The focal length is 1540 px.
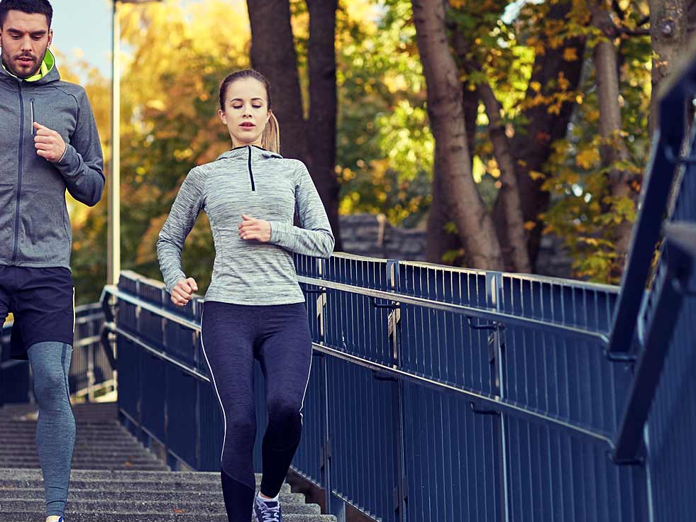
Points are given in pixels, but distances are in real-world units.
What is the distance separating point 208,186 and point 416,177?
27.5 metres

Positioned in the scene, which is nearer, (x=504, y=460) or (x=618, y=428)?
(x=618, y=428)

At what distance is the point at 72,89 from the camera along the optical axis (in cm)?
559

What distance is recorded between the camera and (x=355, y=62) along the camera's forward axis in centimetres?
3042

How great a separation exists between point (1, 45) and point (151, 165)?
91.5 ft

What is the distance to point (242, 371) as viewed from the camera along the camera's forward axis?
5496mm

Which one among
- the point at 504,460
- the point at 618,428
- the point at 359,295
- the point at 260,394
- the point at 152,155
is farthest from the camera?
the point at 152,155

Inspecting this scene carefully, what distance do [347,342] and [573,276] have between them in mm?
11567

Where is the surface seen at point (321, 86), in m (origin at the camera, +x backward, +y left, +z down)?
(-16.21, 0.28, -1.83)

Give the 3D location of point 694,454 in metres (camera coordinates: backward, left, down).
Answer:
(-3.97, -0.89, 0.50)

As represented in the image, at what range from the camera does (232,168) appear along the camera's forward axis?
5691mm

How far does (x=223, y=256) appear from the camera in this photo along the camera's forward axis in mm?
5563

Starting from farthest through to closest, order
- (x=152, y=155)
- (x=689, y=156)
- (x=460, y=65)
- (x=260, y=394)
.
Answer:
(x=152, y=155) > (x=460, y=65) > (x=260, y=394) > (x=689, y=156)

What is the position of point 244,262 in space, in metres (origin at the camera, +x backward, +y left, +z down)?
(-5.52, 0.37, 0.00)

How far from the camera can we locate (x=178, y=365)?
36.7 ft

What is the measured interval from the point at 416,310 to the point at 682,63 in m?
3.46

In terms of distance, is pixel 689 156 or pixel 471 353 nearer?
pixel 689 156

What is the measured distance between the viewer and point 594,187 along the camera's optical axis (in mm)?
15090

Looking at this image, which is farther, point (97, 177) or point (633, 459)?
point (97, 177)

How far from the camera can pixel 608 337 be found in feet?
15.0

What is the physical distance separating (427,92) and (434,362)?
711 centimetres

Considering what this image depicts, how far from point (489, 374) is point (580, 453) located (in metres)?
0.74

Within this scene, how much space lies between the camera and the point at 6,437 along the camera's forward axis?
13.8m
